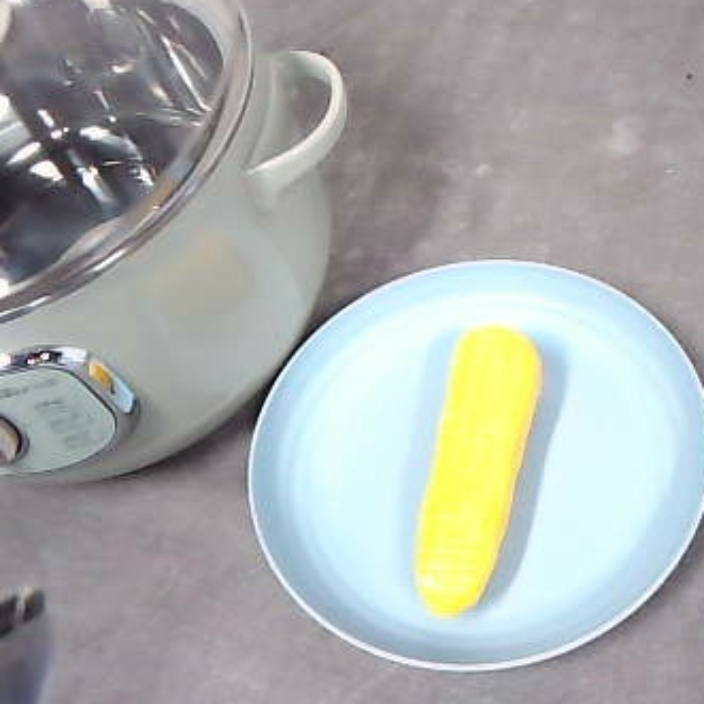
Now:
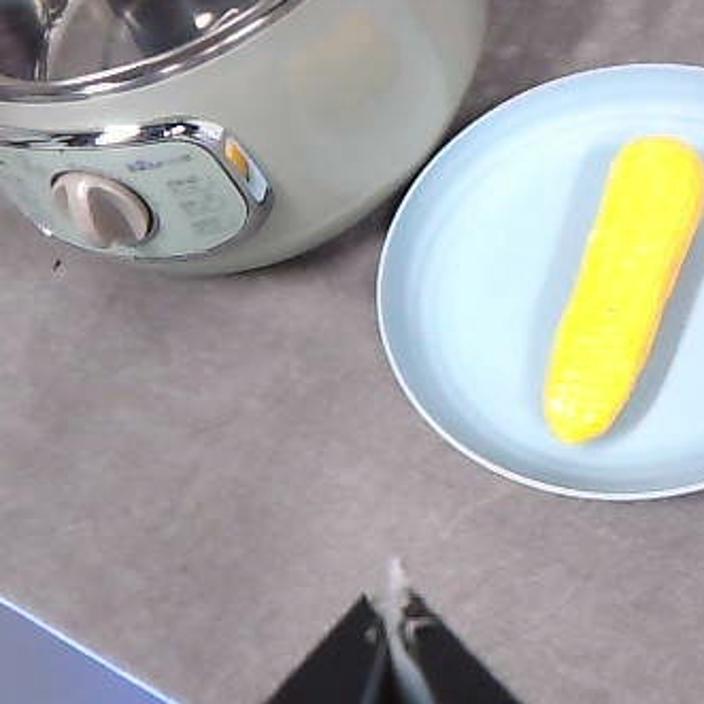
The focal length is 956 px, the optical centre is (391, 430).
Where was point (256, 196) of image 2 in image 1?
[123, 408]
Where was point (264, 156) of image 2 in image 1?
[129, 371]
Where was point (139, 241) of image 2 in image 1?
[8, 460]
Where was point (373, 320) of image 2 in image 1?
[247, 514]
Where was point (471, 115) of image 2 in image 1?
[324, 315]
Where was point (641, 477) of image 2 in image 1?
[515, 642]
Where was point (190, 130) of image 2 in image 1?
[54, 357]
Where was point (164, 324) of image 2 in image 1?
[40, 538]
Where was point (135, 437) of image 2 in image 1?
hidden
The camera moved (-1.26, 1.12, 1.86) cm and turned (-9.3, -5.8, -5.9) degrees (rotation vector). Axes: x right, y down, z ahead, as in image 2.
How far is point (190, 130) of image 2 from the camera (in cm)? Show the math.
In image 1: (54, 357)
Lens distortion: small
With the camera's turn undone = (54, 357) rotated by (9.3, 5.8, 5.9) degrees = (169, 173)
Disparity in y = 173 - 130 = 43 px
Pixels from centre = 173 - 430 = -257 px
Depth = (focal length * move down - pixels from centre * move ahead) / disparity = (956 * 1.12 - (-257) * 1.86) / 43 = (1070.72 - (-478.02)) / 43 = 1548.74 / 43 = 36.0 cm
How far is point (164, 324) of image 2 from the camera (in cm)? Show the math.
In image 1: (40, 538)
Lens distortion: small
With the camera's turn undone = (40, 538) rotated by (9.3, 5.8, 5.9) degrees = (146, 351)
Disparity in y = 351 - 324 = 27 px
Pixels from centre = 351 - 430 = -79 px
Depth = (focal length * move down - pixels from centre * move ahead) / disparity = (956 * 1.12 - (-79) * 1.86) / 27 = (1070.72 - (-146.94)) / 27 = 1217.66 / 27 = 45.1 cm
